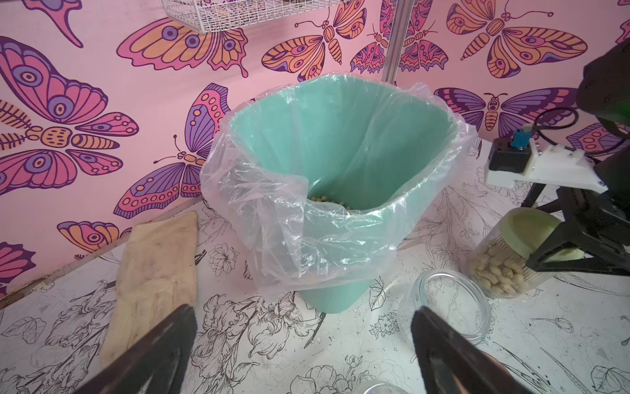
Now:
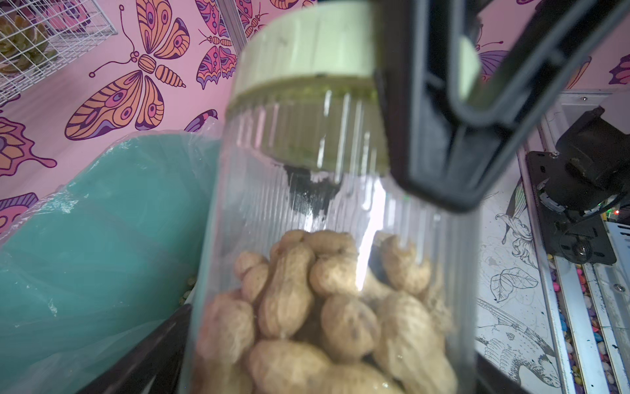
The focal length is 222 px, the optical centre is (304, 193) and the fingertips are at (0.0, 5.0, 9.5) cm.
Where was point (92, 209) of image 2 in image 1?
[294, 109]
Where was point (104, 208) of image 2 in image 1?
[299, 114]
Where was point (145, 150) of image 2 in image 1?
[341, 88]
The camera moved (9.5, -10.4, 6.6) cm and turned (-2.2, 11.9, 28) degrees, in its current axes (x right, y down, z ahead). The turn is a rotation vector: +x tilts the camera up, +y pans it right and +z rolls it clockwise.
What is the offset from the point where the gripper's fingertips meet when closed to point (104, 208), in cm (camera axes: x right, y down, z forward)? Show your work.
Same point in image 1: (299, 114)
Lens distortion: small
With the camera's turn undone = (299, 114) rotated by (2.2, -11.9, -28) degrees = (212, 125)
Parallax in x = 212 − 104 = 108 px
Pixels from centre = 212 − 304 = -92 px
Depth = (focal length × move right − pixels from centre × move ahead) ÷ parallax = (222 × 9.5 − (-92) × 6.6) ÷ 108 = (2109 − (-607.2)) ÷ 108 = 2716.2 ÷ 108 = 25.1 cm
Right of the camera = (x − centre x) × depth ÷ focal length = (104 − 304) × 25.1 ÷ 222 = -22.6 cm
Down from the camera = (y − centre y) × depth ÷ focal length = (208 − 193) × 25.1 ÷ 222 = 1.7 cm
From the fingertips = (right, down, depth) − fingertips = (-22.6, 1.7, 25.1) − (0.0, 5.0, 9.5) = (-22.6, -3.3, 15.6) cm
Would closing now pinch that exact spot? no
